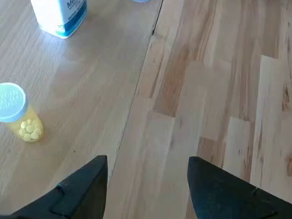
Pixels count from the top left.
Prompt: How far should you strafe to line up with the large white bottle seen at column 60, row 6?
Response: 0.071m to the left

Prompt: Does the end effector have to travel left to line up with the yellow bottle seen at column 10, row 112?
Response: yes

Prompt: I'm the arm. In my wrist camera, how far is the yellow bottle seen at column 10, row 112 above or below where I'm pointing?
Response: 0.009m up

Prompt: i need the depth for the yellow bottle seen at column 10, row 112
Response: 0.161m

